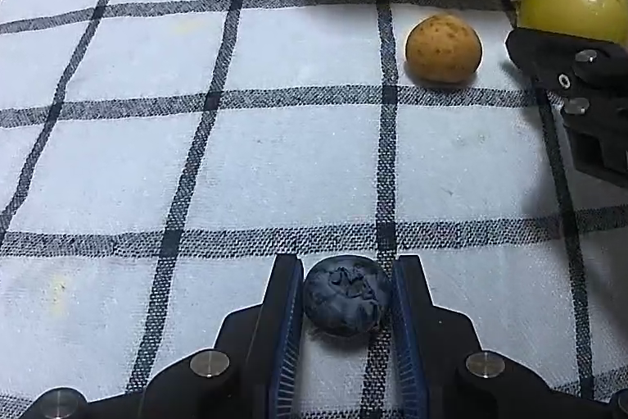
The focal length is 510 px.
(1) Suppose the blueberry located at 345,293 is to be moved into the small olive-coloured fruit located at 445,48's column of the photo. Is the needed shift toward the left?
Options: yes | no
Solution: no
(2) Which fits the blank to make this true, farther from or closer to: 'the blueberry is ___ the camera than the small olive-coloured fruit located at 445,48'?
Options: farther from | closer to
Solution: closer to
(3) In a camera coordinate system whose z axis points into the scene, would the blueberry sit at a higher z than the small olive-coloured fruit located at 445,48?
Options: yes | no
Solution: no
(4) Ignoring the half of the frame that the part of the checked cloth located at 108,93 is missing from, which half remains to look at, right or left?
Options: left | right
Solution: left
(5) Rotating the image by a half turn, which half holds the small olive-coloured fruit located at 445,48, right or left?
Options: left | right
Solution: left
